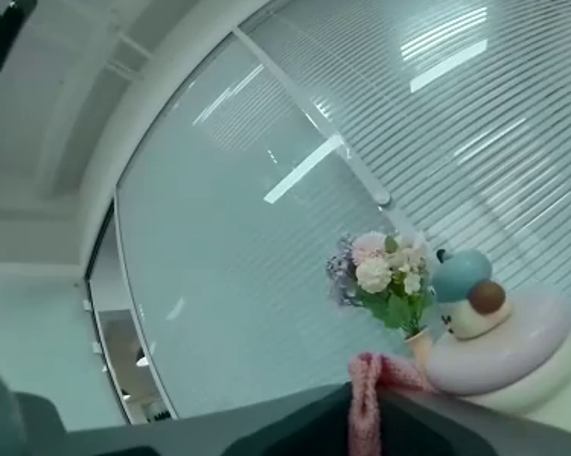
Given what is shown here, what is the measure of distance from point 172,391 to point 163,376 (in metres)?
0.077

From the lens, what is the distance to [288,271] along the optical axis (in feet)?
1.845

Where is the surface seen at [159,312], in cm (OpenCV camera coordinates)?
(-52.2, 31.1, 89.0)

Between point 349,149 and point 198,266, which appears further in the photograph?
point 198,266

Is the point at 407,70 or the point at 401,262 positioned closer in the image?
the point at 401,262

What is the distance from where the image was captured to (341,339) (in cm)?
45.3

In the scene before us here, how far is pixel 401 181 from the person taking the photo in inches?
17.46

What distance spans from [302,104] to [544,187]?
2.066 ft

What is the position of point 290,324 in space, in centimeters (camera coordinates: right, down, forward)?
(0.2, 23.3, 53.6)

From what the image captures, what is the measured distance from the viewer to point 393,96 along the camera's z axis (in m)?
0.494

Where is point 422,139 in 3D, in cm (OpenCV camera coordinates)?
(28.1, -20.8, 43.3)

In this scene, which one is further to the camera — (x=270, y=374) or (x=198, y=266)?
(x=198, y=266)

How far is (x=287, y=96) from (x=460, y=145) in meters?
0.516

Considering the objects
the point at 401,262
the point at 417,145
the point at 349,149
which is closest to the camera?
the point at 401,262

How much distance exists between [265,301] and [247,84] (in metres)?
0.749

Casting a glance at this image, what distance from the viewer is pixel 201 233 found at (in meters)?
0.785

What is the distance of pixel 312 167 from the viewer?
577mm

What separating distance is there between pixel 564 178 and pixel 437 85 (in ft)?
1.173

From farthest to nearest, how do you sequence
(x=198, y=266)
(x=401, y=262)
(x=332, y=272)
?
(x=198, y=266) > (x=332, y=272) > (x=401, y=262)

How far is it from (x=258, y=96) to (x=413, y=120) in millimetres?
524

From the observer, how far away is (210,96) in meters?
0.948

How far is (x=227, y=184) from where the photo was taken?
75.1 cm

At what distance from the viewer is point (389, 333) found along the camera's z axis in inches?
15.55
